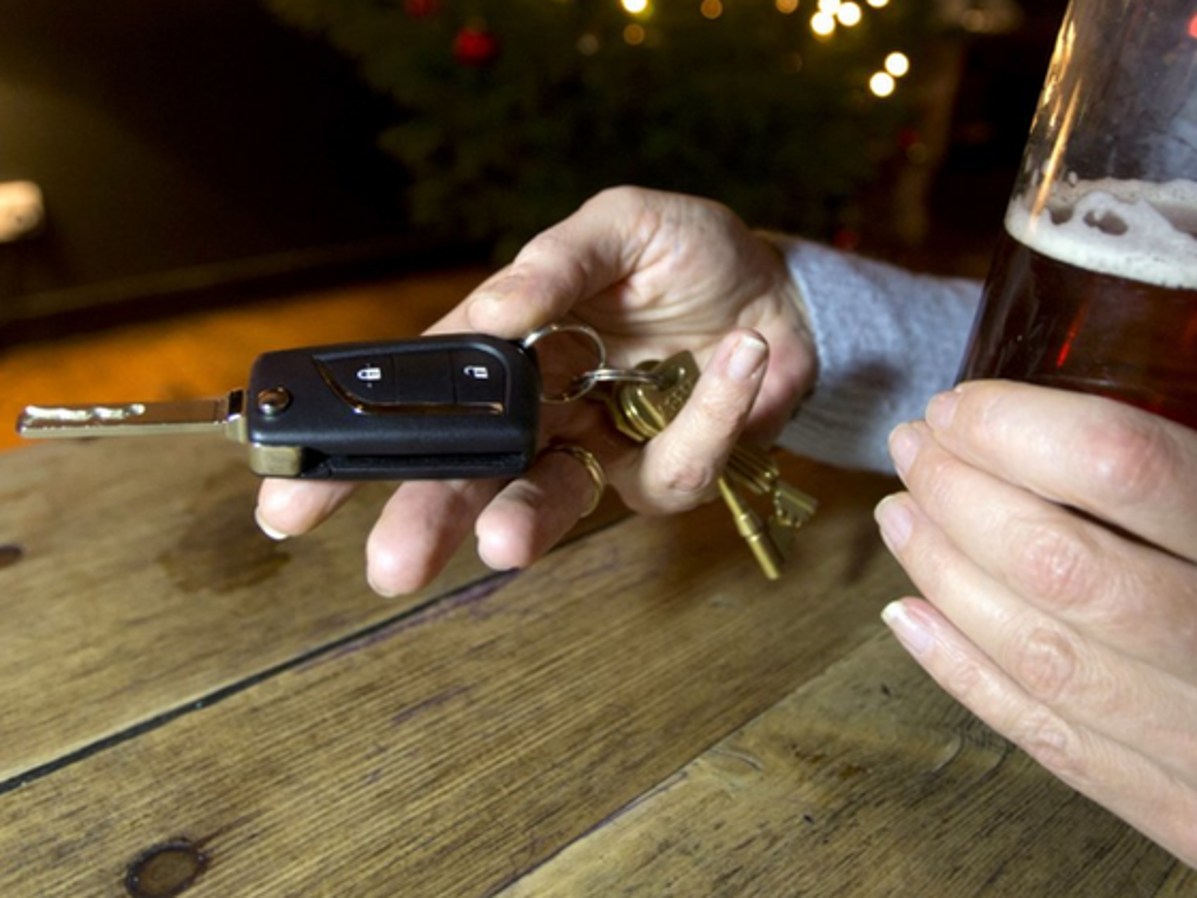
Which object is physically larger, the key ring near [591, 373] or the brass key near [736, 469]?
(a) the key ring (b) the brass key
(b) the brass key
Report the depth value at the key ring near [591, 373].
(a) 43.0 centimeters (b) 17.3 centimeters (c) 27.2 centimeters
(c) 27.2 centimeters
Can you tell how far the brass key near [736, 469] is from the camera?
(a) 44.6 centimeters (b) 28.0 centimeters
(b) 28.0 centimeters
